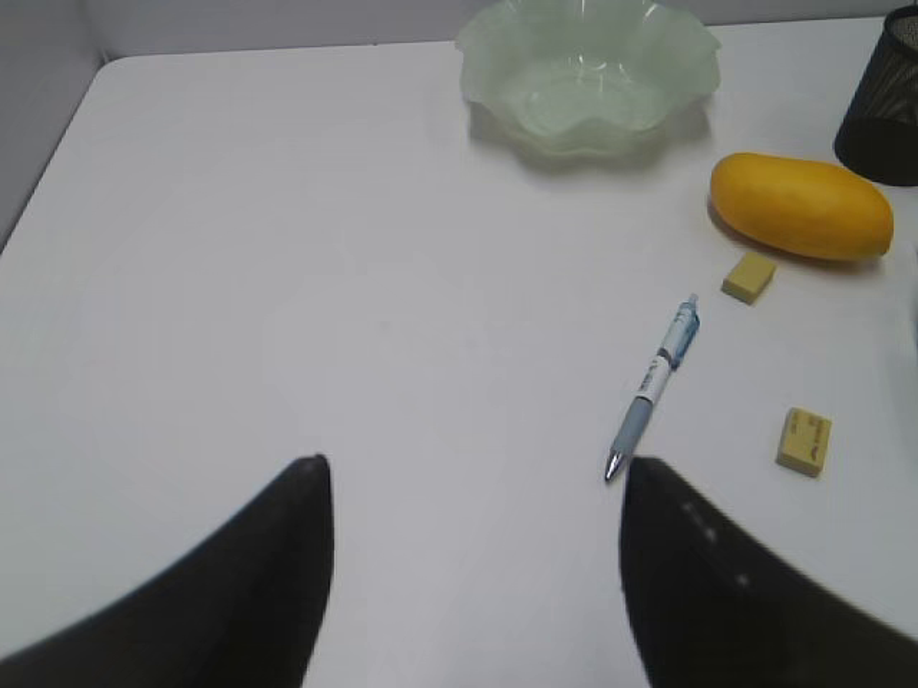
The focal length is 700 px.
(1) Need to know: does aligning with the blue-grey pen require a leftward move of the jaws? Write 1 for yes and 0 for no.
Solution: 0
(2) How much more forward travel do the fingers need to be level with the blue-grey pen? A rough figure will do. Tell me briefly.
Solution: Something like 0.27 meters.
